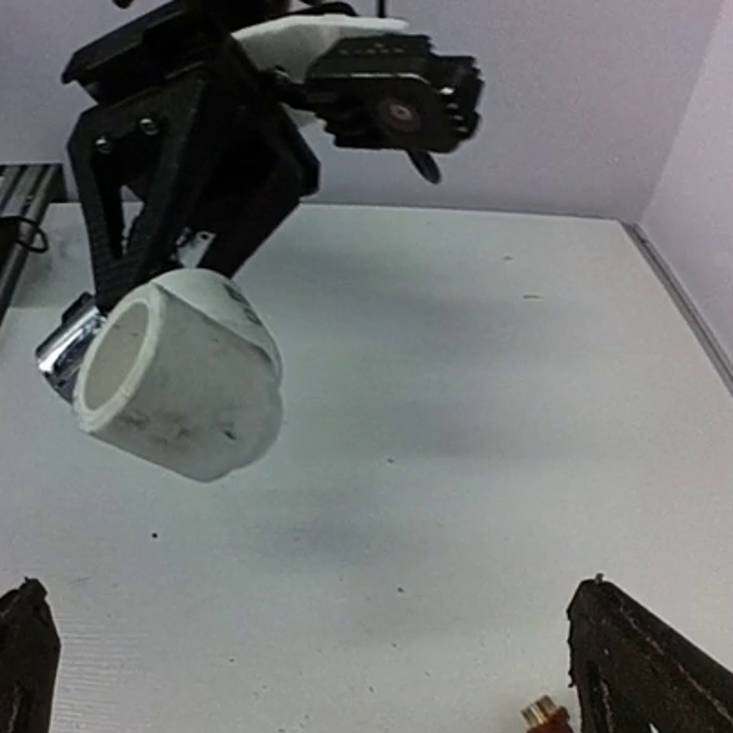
Q: Would you say the white pipe fitting located at (178,387) is left or right of the gripper?
A: Horizontally, the white pipe fitting located at (178,387) is offset from the gripper to the left.
Q: What's the distance from my viewpoint to the white pipe fitting located at (178,387)?
A: The camera's distance to the white pipe fitting located at (178,387) comes out to 120 mm.
Q: Compute the up-down displacement of the white pipe fitting located at (178,387) from the gripper's pointing axis in the end effector's frame.
A: The end-effector-frame vertical offset from the gripper line to the white pipe fitting located at (178,387) comes out to 22 mm up.
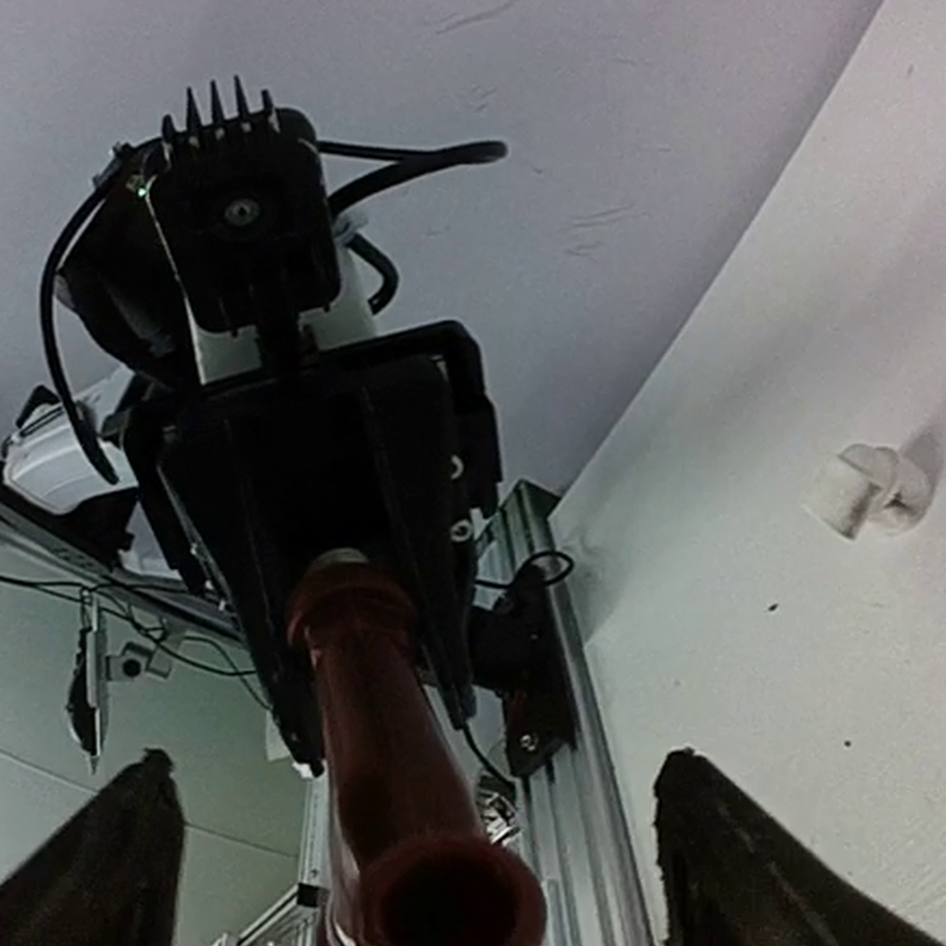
Q: What's the distance from my viewpoint to the dark reddish-brown metal faucet?
A: The camera's distance to the dark reddish-brown metal faucet comes out to 69 mm.
